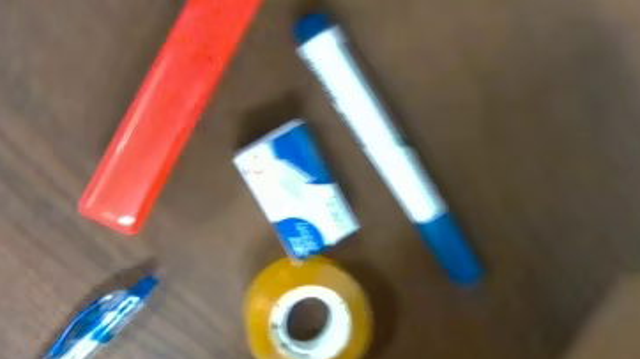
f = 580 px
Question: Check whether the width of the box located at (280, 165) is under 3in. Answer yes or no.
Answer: Yes

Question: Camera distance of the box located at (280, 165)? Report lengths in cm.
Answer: Approx. 23.5cm

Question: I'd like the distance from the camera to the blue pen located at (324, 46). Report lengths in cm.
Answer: Approx. 23.2cm

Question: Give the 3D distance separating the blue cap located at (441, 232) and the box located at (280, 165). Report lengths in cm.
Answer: Approx. 8.1cm

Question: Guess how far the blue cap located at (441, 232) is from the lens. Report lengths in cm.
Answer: Approx. 26.9cm

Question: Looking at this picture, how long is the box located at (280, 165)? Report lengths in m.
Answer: Approx. 0.052m

